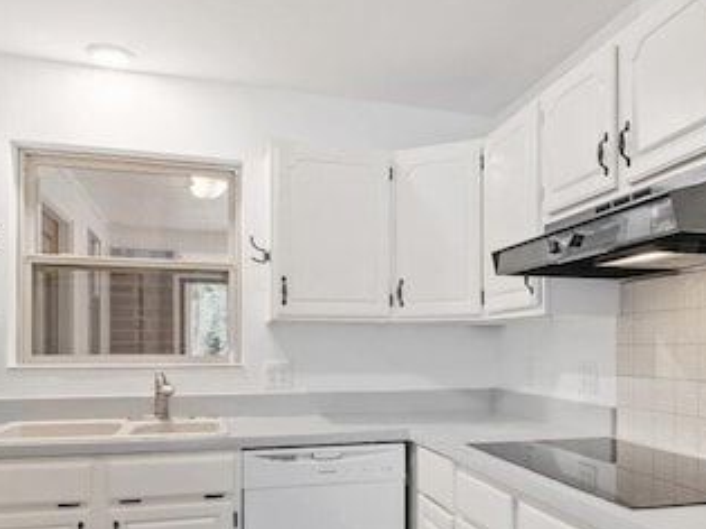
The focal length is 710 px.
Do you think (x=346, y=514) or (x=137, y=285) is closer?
(x=346, y=514)

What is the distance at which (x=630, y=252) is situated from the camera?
5.72ft

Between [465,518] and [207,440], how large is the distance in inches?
38.5

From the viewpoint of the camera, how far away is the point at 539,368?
3.02 metres

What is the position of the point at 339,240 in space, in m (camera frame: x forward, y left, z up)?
(3.09, 0.04, 0.09)

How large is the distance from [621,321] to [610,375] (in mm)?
207

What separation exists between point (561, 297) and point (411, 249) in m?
0.88

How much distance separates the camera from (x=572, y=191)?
2.08 meters

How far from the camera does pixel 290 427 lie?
9.22 feet

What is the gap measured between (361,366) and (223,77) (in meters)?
1.42

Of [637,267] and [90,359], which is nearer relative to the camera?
[637,267]

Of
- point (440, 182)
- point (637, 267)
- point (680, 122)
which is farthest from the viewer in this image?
point (440, 182)

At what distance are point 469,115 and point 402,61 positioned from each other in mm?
725

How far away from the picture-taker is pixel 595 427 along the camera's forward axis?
2.45 m

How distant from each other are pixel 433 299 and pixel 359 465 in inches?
30.5

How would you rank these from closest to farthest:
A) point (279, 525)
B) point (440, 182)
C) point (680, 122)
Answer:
point (680, 122) < point (279, 525) < point (440, 182)

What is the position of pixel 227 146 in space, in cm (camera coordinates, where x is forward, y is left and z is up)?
(337, 54, 51)

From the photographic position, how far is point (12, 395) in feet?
10.0

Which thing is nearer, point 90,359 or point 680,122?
point 680,122

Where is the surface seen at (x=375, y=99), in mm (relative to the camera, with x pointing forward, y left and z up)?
(3504, -125, 776)

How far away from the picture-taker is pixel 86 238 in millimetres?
3304

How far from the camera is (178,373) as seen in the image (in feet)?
10.6

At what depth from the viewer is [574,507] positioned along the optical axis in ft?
4.71
